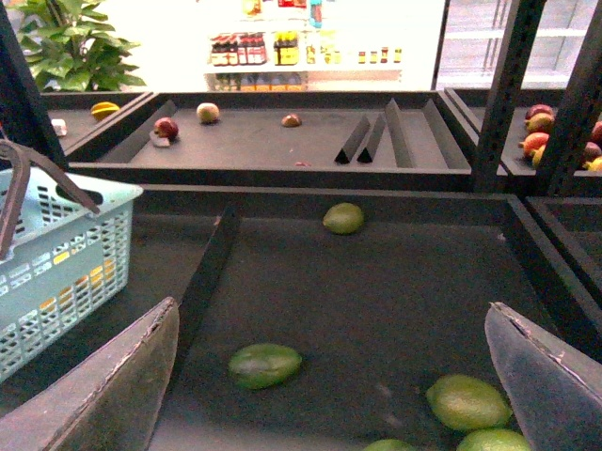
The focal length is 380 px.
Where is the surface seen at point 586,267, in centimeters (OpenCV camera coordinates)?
(47.8, 6.2, 62.1)

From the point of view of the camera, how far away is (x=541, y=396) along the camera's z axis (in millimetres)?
80

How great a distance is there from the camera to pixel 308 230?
2.779 feet

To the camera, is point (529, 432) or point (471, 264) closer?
point (529, 432)

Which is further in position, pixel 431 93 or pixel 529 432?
pixel 431 93

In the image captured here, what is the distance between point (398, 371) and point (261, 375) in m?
0.196

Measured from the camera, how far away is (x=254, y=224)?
2.872ft

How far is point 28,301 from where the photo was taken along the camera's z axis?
0.478 metres

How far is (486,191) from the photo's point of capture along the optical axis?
0.843 m

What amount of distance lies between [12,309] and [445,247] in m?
0.738

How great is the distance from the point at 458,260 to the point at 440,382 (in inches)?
13.00

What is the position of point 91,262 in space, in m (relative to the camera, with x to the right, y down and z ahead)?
(-0.318, 0.049, 0.565)

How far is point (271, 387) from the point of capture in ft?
1.706

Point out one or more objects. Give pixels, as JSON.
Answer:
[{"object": "bottles", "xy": [246, 46]}]

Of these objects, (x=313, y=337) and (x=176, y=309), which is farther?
(x=313, y=337)

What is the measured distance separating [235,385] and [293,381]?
81 millimetres

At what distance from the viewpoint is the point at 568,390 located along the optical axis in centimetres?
7.3

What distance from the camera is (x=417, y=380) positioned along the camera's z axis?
524 millimetres
